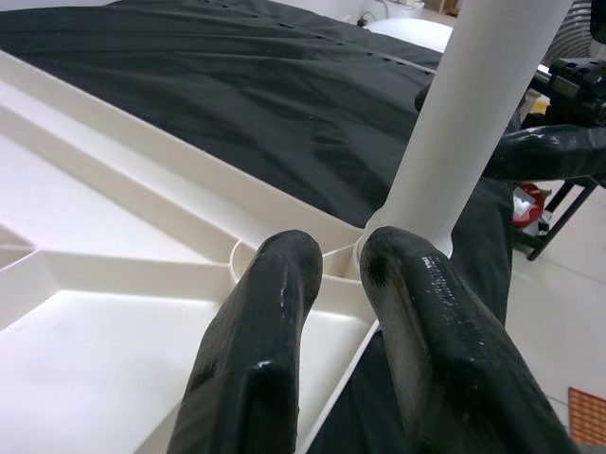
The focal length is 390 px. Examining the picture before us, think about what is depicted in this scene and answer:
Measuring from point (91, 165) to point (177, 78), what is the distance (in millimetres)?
176

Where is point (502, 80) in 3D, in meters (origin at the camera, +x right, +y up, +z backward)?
(0.071, 0.052, -0.139)

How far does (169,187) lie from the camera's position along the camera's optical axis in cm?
26.0

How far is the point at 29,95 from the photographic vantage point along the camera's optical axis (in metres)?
0.294

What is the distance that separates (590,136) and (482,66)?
113 mm

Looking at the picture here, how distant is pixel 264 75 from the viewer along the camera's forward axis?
17.43 inches

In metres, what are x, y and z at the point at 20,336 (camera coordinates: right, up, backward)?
(-0.125, -0.049, -0.168)

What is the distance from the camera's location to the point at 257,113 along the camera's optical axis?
378 millimetres

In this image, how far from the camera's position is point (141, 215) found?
0.809ft

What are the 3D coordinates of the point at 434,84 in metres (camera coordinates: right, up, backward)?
(0.053, 0.059, -0.162)

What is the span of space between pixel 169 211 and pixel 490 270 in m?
0.215

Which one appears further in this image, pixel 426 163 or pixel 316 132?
pixel 316 132

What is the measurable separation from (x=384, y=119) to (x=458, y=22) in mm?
252

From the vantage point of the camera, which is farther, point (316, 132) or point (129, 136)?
point (316, 132)

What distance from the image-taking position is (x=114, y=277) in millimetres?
195

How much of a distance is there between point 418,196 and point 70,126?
9.80 inches

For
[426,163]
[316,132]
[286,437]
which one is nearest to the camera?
[286,437]

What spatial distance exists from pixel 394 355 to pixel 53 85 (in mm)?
322

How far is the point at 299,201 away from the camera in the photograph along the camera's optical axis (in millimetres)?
243

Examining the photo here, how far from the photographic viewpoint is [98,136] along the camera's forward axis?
0.907 feet

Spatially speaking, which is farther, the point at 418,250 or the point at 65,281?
the point at 65,281

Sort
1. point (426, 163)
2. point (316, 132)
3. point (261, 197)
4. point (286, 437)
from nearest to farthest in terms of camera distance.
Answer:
point (286, 437)
point (426, 163)
point (261, 197)
point (316, 132)

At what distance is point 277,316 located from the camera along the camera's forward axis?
2.51 inches
